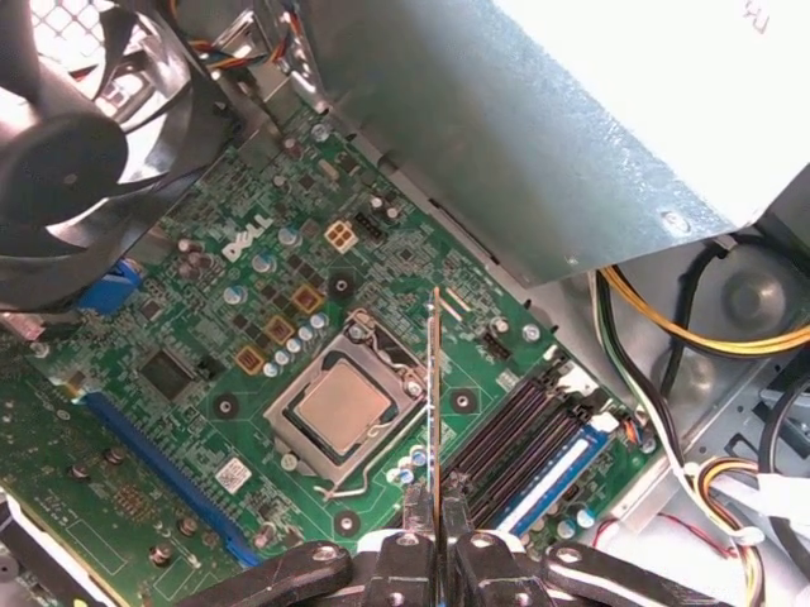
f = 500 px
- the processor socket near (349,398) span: 66 mm
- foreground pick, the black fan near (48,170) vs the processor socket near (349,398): the black fan
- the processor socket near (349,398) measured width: 46 mm
